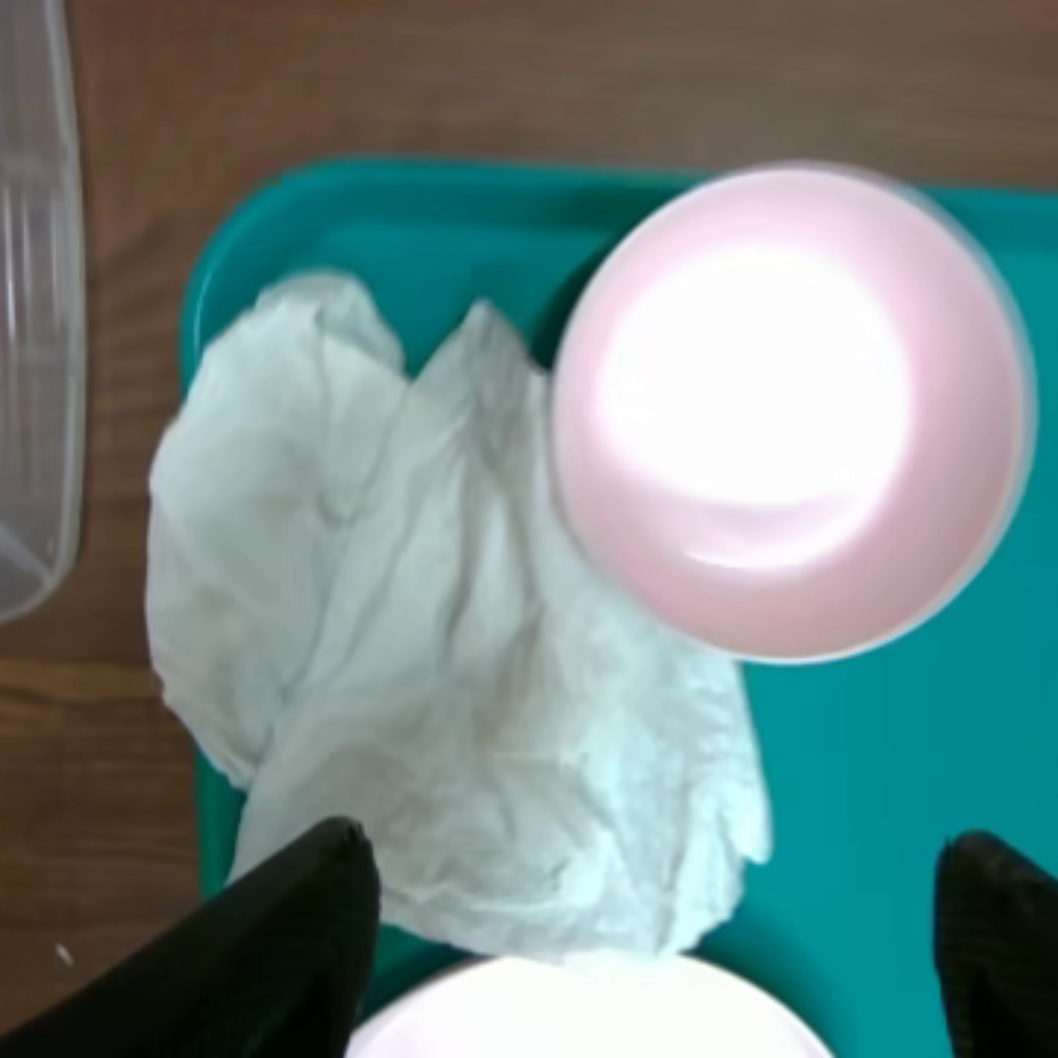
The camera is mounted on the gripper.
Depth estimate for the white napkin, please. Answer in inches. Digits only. 10.1
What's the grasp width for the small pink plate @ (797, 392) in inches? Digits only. 4.7
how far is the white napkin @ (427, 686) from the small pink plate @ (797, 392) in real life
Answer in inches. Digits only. 5.2
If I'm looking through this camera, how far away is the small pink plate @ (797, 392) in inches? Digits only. 10.7
